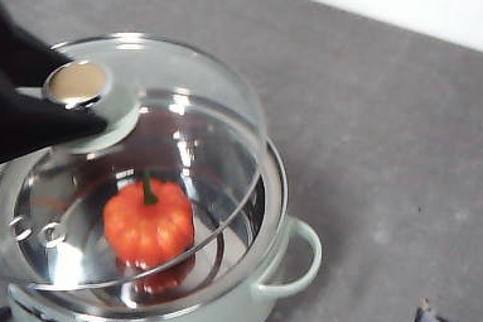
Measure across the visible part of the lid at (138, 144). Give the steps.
True size ≈ 24.7 cm
Edge pixels: (12, 280), (217, 61)
Apparent size = √((217 − 12)² + (280 − 61)²) = 300 px
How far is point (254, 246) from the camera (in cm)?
42.8
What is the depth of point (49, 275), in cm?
46.1
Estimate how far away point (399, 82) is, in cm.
72.1
